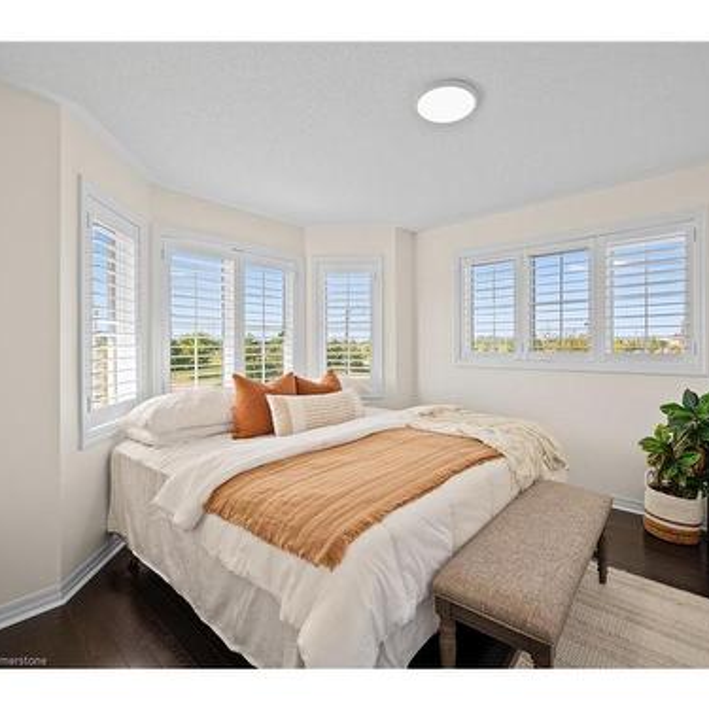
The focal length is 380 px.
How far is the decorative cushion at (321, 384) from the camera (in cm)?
287.5
